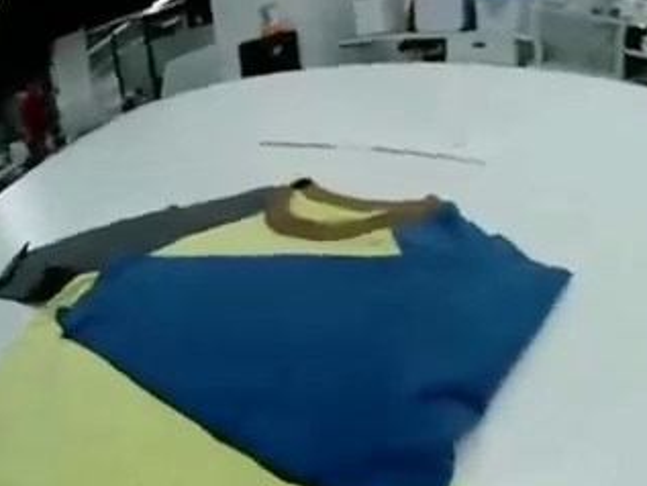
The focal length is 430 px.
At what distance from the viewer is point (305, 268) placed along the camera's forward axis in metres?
0.254

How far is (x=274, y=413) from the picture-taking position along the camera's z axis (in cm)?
16.6

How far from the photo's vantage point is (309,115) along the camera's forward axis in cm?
64.6

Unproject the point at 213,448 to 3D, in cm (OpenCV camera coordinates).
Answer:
(-5.0, 8.0, 16.3)

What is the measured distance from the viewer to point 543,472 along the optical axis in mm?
117

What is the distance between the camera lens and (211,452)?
0.161 meters

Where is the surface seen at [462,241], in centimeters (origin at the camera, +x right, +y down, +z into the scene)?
(7.9, -0.1, 24.1)

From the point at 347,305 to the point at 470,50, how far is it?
2322mm

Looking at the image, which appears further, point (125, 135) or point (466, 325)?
point (125, 135)

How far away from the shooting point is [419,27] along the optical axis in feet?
7.556

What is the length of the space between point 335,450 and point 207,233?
0.765 ft

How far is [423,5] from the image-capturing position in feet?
7.262

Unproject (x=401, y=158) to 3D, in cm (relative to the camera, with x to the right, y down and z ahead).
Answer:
(6.9, -8.1, 40.3)

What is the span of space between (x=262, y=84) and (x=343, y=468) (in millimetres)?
1150

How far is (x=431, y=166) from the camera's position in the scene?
371 mm

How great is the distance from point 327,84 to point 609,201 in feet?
2.376

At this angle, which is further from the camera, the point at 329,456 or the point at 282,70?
the point at 282,70

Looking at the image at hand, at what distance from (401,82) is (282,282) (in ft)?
2.089

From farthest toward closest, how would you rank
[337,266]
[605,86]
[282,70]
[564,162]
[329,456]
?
[282,70] → [605,86] → [564,162] → [337,266] → [329,456]

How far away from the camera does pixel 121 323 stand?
0.258 metres

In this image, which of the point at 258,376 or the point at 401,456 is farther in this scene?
the point at 258,376

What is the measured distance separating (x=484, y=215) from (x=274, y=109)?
0.568 meters

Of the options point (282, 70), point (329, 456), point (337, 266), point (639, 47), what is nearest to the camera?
point (329, 456)
